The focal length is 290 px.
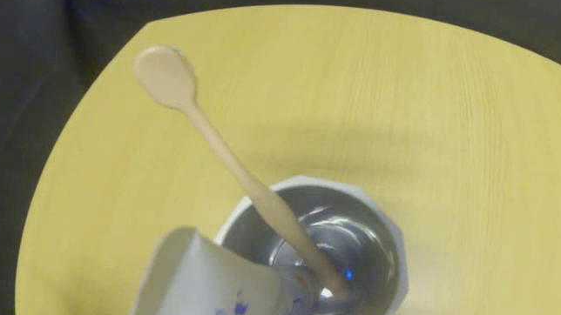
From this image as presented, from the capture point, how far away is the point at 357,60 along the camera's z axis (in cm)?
29.1

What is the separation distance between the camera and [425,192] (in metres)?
0.204

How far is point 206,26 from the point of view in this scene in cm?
39.2

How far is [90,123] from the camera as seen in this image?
341 mm

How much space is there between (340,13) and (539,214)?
37.2 centimetres

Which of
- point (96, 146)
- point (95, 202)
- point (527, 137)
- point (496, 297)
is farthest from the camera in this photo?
point (96, 146)

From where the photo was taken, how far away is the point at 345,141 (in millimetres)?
242

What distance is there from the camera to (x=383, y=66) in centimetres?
28.0

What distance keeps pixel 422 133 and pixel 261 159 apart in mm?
147

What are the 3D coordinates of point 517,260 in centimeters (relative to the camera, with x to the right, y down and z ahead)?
(19.7, 8.6, 15.6)

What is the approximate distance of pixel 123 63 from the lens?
15.73 inches

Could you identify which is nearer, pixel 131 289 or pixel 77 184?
pixel 131 289

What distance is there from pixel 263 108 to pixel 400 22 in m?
0.242

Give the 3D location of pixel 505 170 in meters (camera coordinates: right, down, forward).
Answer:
(0.203, 0.002, 0.196)

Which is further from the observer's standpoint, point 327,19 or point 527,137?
point 327,19

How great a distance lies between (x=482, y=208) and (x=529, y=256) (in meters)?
0.069

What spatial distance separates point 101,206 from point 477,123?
406 millimetres

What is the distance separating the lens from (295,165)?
0.784ft

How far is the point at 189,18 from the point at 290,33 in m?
0.217

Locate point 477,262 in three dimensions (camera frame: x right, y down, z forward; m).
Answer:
(0.156, 0.087, 0.166)

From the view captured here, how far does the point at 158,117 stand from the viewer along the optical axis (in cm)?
30.5

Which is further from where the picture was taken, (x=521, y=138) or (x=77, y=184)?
(x=77, y=184)

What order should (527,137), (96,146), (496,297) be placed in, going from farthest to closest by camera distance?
(96,146) → (527,137) → (496,297)
